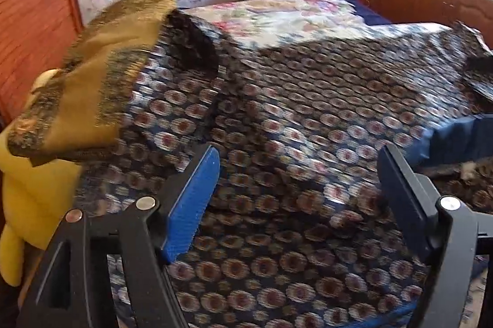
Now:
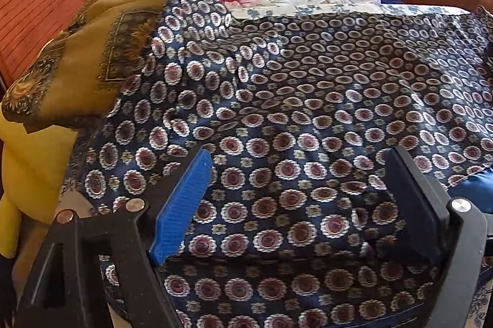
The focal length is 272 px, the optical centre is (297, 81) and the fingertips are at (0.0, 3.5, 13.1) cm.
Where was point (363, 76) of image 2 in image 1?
[341, 100]
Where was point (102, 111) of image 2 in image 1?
[104, 144]
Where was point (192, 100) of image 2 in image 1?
[187, 129]
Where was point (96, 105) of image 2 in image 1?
[97, 139]
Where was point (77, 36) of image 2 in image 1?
[74, 74]
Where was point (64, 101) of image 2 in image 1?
[66, 135]
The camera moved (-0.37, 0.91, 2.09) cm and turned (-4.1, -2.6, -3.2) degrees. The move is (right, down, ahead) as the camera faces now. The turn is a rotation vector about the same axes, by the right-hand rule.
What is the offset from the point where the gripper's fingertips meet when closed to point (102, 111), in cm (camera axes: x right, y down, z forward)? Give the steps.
Same point in image 1: (104, 144)
Lens distortion: too large to triangulate
Estimated depth ≈ 16.3 cm
Right of the camera ≈ -14.5 cm
Down from the camera ≈ 2.2 cm
From the fingertips = (right, down, depth) - fingertips = (-14.5, 2.2, 16.3) - (0.0, 3.5, 13.1) = (-14.5, -1.3, 3.2) cm
Between the fingers? no
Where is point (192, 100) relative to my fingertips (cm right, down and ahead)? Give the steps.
Same point in image 1: (187, 129)
Lens distortion: small
With the camera's turn undone = (187, 129) rotated by (4.1, 2.6, 3.2) degrees = (200, 103)
Disparity in x = 200 - 192 = 8 px, too small to triangulate
Estimated depth ≈ 19.5 cm
Right of the camera ≈ -8.0 cm
Down from the camera ≈ 1.5 cm
From the fingertips = (right, down, depth) - fingertips = (-8.0, 1.5, 19.5) - (0.0, 3.5, 13.1) = (-8.0, -2.0, 6.4) cm
Between the fingers? no
